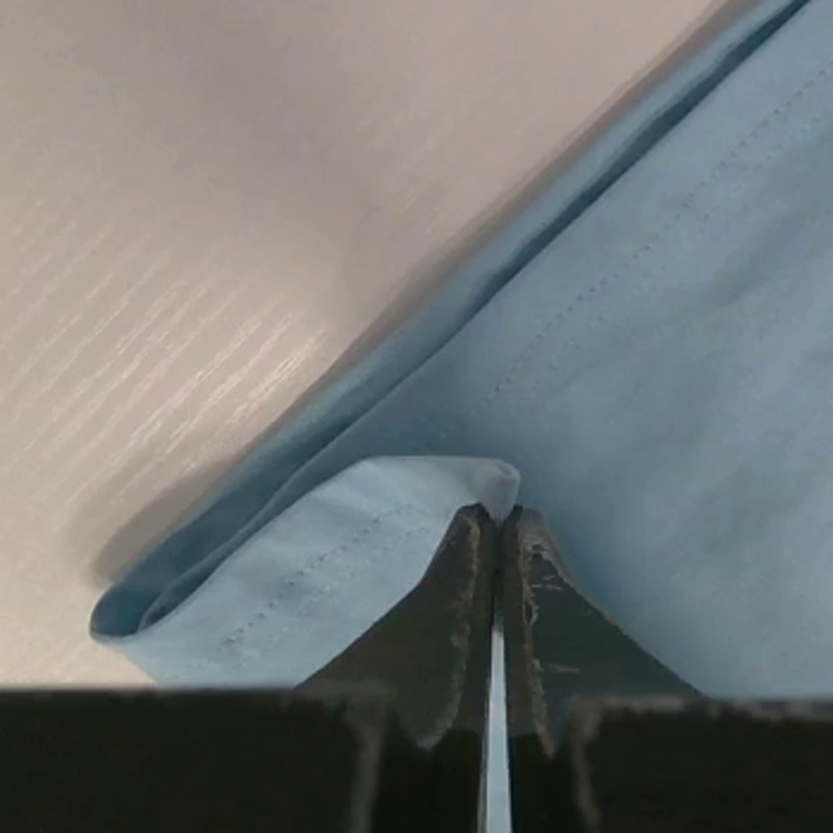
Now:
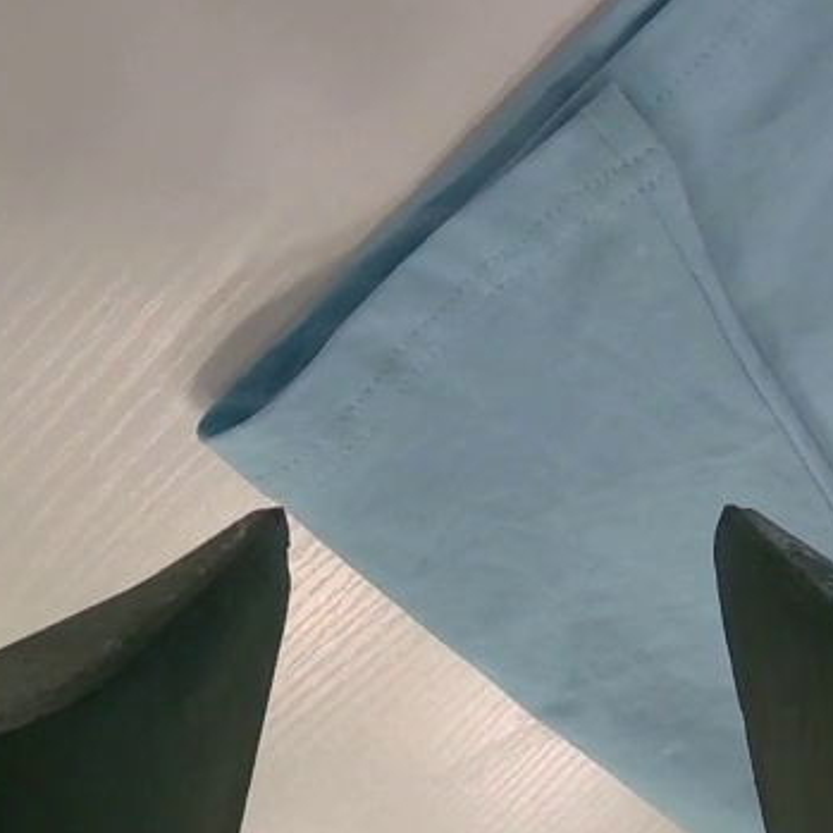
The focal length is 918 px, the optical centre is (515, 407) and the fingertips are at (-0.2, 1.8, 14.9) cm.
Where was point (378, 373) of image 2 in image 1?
[273, 599]
